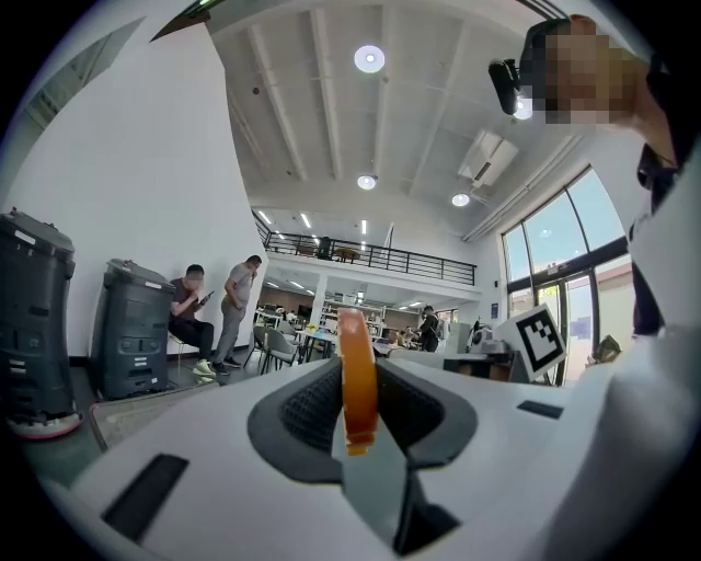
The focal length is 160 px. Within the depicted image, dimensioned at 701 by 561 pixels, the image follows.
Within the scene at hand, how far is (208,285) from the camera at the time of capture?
6.391 ft

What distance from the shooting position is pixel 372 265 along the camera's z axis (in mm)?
5616

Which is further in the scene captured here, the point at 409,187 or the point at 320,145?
the point at 409,187

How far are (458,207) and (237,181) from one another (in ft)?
23.052

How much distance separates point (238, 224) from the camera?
7.702 ft

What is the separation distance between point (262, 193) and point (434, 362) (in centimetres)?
832.5

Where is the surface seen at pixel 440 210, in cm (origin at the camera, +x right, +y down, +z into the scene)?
(342.2, -268.1, 570.7)

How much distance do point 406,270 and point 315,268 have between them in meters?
2.989

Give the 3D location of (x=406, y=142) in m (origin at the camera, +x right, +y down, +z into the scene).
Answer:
(1.608, -4.074, 3.949)

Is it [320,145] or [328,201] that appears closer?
[320,145]

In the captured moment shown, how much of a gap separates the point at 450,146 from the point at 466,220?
9.887 feet

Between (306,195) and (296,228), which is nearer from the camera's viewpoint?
(306,195)

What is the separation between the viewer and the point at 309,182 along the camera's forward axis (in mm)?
6124

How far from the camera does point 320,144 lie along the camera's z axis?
455.8 centimetres

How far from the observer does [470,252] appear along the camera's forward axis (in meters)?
5.442

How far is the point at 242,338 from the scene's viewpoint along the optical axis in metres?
2.856

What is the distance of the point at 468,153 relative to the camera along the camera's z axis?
299.3 centimetres
